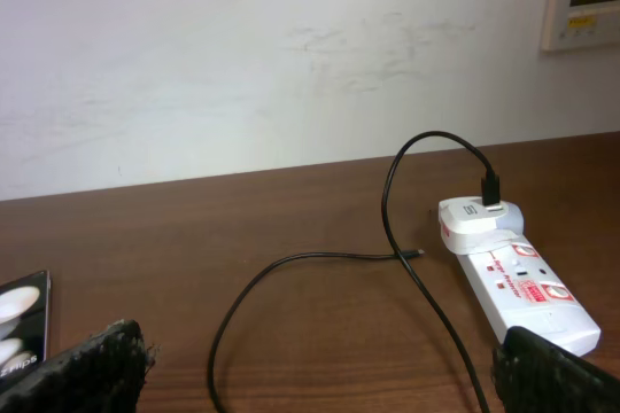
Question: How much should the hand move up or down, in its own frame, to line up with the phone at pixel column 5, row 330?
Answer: 18.4 cm down.

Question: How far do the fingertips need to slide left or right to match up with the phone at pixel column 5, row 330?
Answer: 30.7 cm to the left.

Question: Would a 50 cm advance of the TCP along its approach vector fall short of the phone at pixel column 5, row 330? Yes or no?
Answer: No.

